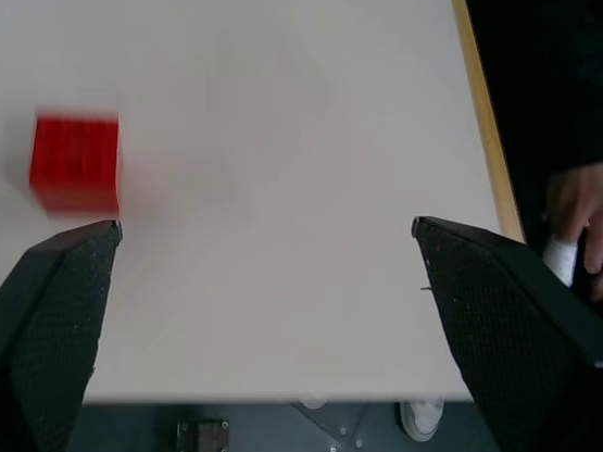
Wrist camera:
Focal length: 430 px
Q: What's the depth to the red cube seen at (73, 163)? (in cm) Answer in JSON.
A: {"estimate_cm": 17.3}
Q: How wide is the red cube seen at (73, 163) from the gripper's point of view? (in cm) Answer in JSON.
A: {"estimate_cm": 3.4}
